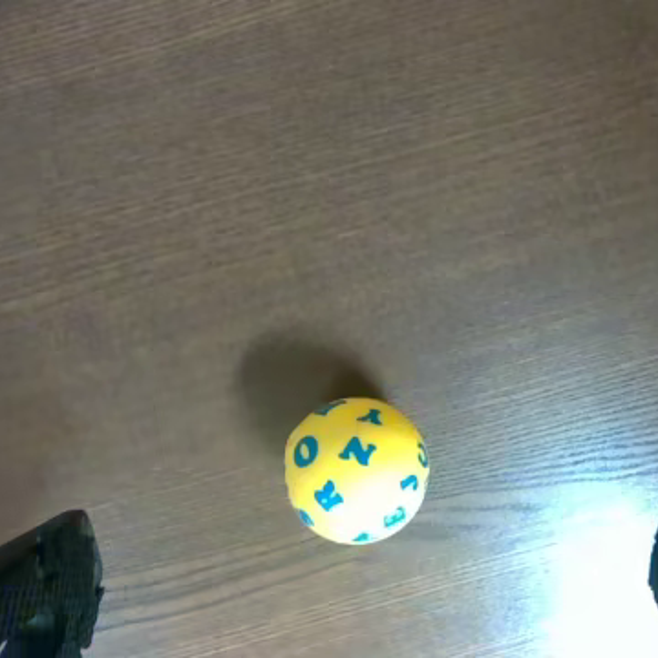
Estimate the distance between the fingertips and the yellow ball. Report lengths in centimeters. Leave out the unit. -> 15.3
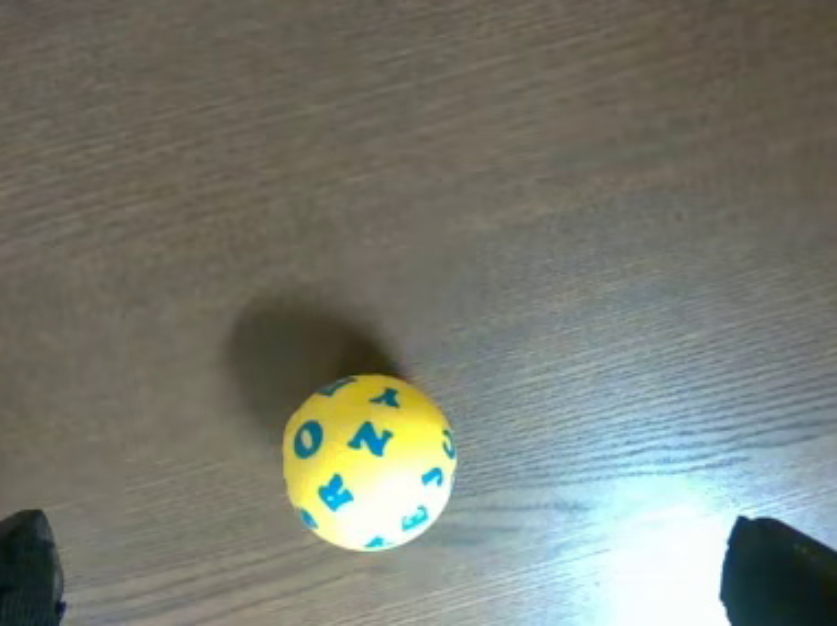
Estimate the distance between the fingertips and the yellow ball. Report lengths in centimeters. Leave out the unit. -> 15.4
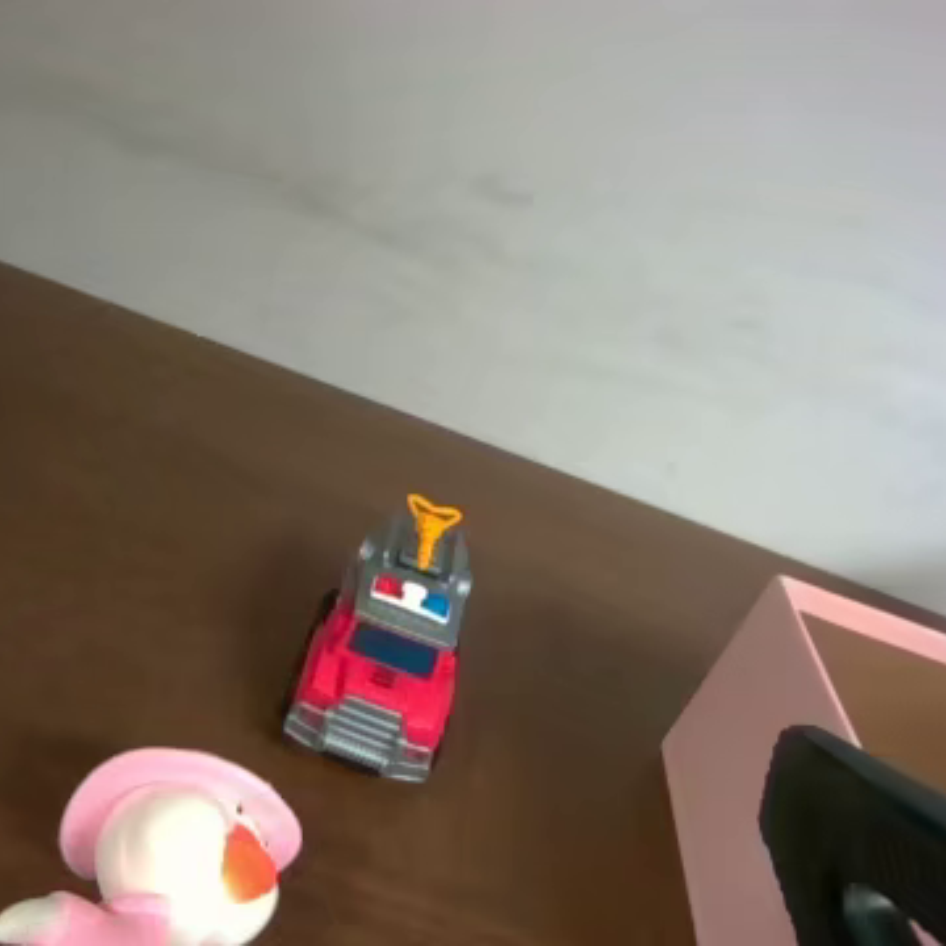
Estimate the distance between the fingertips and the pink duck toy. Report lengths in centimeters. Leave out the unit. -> 14.7
